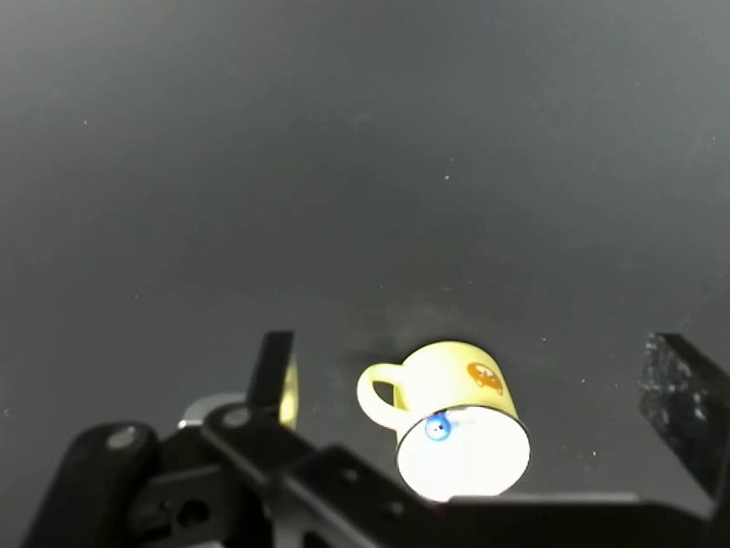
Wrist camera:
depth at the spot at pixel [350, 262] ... 47.2 cm
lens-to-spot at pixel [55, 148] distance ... 42.7 cm
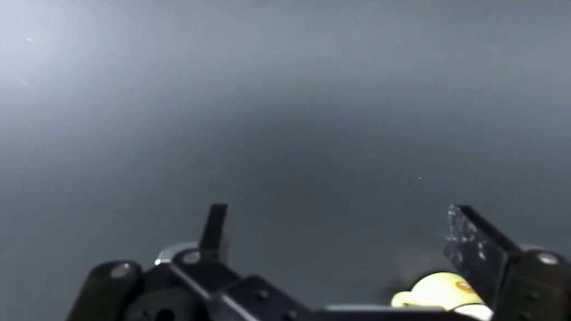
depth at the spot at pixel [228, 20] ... 47.1 cm
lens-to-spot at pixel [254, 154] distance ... 50.5 cm
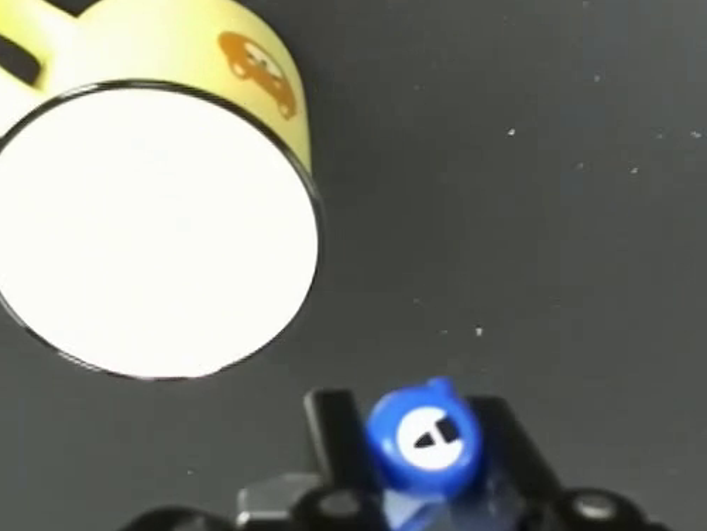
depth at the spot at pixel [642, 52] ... 34.9 cm
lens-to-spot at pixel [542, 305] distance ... 40.5 cm
